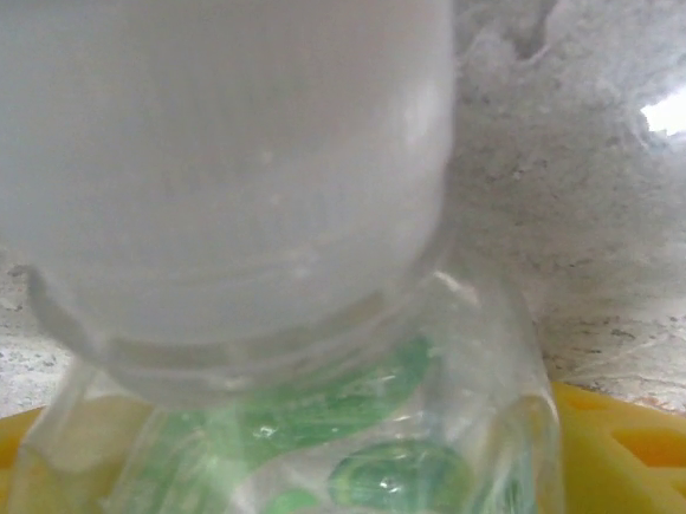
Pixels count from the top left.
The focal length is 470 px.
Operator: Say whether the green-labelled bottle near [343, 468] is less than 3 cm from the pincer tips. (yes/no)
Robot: Yes
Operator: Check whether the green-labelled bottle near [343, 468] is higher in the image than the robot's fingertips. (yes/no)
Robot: No
